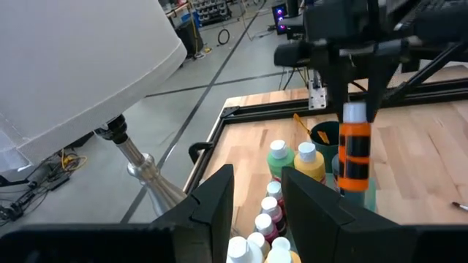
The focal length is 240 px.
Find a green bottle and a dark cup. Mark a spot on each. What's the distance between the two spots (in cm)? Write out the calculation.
Green bottle: at (280, 159), depth ≈ 41.1 cm
Dark cup: at (329, 127), depth ≈ 50.6 cm
Difference in the image plane ≈ 13.6 cm
Depth difference = 50.6 − 41.1 = 9.5 cm
Distance = √(difference in the image plane² + depth difference²) = √(13.6² + 9.5²) = 16.6 cm
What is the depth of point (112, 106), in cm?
18.8
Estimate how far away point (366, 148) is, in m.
0.27
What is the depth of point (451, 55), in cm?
53.7
